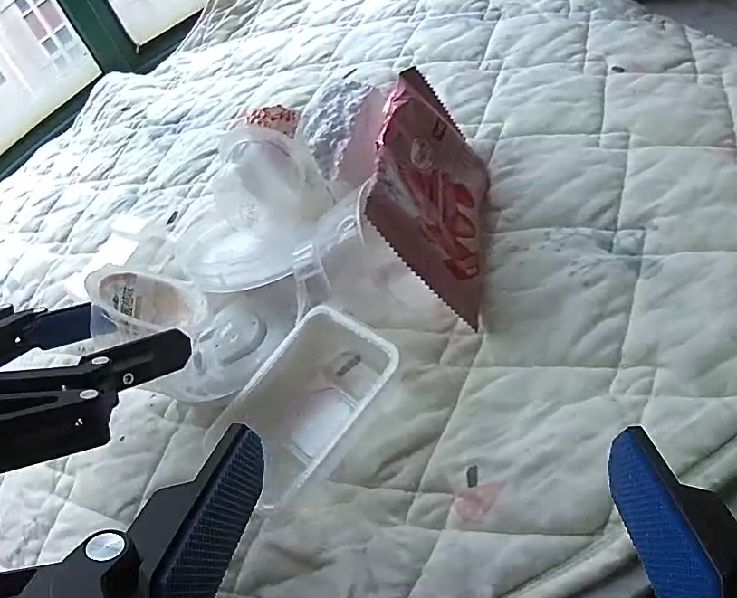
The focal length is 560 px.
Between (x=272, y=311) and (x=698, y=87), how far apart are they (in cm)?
29.0

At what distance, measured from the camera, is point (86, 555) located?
74 millimetres

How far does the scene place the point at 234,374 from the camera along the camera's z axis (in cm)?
28.6

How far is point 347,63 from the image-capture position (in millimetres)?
448

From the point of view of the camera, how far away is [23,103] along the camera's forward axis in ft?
2.160

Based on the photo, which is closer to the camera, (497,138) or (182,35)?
(497,138)

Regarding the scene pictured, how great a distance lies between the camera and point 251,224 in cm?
31.9

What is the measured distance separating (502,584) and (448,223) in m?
0.164

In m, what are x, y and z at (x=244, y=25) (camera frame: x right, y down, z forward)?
(-0.154, -0.321, 0.596)

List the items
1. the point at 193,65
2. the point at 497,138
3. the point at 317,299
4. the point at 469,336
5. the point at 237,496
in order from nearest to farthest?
1. the point at 237,496
2. the point at 469,336
3. the point at 317,299
4. the point at 497,138
5. the point at 193,65

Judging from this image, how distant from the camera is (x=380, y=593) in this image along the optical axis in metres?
0.194

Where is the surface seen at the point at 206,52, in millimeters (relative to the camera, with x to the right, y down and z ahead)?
(-196, -285, 592)

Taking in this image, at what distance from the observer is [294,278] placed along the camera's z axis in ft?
0.944

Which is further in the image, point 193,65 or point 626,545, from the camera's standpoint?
point 193,65

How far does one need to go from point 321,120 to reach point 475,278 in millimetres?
118

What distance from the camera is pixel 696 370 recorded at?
0.195 metres

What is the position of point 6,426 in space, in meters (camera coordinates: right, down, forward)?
(-0.124, 0.043, 0.157)

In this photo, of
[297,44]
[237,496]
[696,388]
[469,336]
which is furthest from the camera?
[297,44]

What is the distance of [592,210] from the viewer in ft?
0.864

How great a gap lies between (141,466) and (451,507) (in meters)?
0.172

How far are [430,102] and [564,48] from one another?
13.8cm

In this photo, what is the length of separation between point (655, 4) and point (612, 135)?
185 millimetres

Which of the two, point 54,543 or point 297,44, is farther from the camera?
point 297,44
